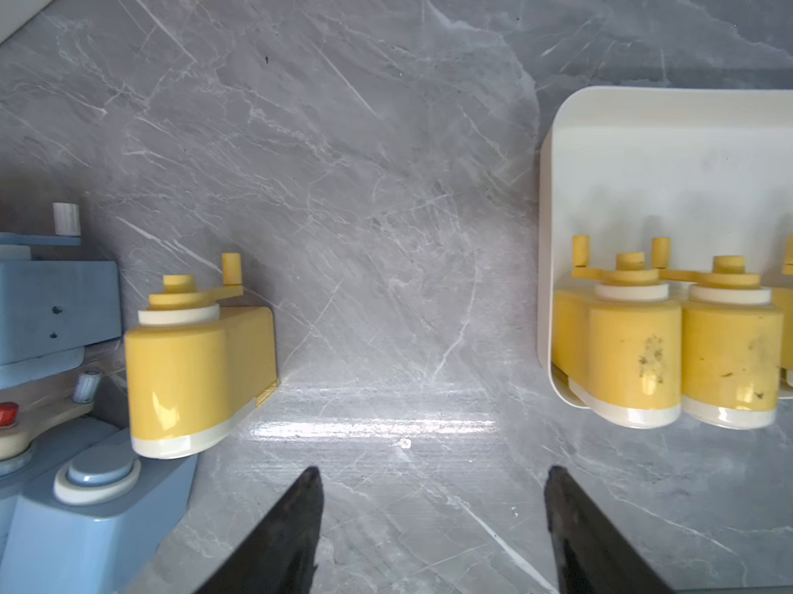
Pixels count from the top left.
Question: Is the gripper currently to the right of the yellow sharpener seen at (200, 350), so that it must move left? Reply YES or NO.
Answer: YES

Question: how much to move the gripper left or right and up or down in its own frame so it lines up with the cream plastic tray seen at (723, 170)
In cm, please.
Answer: 21.1 right and 5.0 up

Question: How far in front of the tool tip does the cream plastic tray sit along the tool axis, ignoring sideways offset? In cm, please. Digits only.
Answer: 20.1

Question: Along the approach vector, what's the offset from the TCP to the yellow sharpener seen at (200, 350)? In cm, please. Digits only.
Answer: 7.9

